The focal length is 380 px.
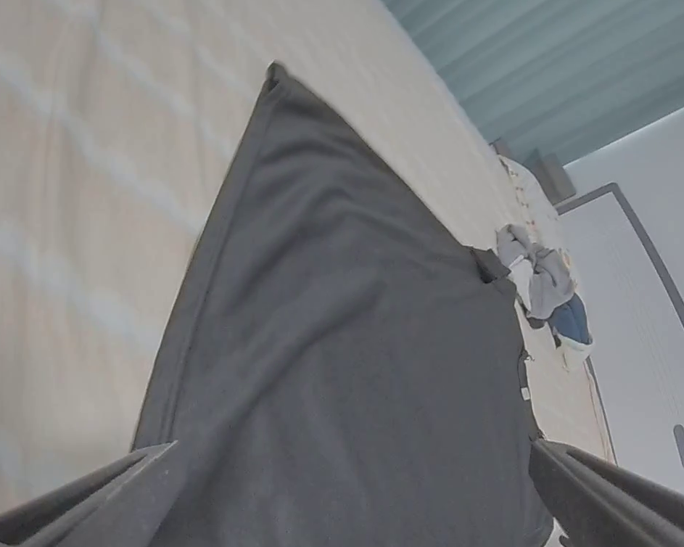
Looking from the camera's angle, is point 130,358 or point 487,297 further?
point 487,297

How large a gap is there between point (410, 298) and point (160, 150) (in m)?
0.269

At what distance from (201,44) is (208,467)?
312mm

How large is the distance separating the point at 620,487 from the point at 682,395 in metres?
1.503

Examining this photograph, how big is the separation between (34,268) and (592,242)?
1.967 meters

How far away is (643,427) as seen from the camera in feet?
3.366

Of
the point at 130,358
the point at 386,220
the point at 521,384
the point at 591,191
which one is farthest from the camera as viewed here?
the point at 591,191

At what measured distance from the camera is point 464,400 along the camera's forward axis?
395 millimetres

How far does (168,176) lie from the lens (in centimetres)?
21.2

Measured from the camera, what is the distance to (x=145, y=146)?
0.205 m

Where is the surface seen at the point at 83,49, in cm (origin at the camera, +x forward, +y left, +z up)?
(18.3, 16.1, 13.7)

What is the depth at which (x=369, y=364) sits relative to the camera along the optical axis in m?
0.288

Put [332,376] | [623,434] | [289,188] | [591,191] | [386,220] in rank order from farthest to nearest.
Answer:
[591,191] → [623,434] → [386,220] → [289,188] → [332,376]

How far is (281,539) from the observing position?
179 millimetres

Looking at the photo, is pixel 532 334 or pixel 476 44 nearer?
pixel 532 334

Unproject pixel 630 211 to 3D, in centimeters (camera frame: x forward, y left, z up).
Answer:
(149.4, -137.2, 29.2)

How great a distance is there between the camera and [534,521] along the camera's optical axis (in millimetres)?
416

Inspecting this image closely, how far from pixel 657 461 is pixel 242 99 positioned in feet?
4.974

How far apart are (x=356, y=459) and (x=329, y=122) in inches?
12.53

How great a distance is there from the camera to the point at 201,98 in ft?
0.840

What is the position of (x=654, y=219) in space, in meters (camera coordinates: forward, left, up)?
(1.404, -1.441, 0.245)

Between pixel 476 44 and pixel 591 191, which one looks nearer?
pixel 476 44

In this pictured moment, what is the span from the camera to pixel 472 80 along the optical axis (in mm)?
1642
